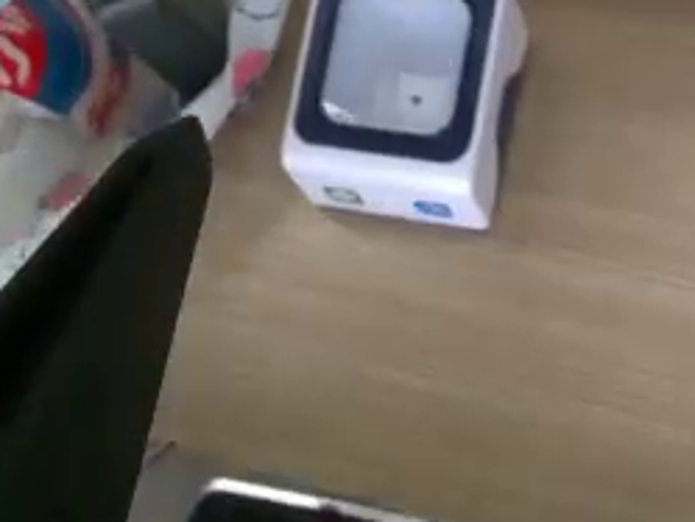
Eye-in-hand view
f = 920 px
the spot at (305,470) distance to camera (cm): 43.0
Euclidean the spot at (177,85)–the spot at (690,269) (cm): 28.0
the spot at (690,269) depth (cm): 40.3
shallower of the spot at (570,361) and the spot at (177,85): spot at (570,361)
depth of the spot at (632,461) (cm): 39.1
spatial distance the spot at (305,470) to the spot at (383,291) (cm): 8.8
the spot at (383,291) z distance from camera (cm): 43.8
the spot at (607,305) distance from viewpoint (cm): 40.9
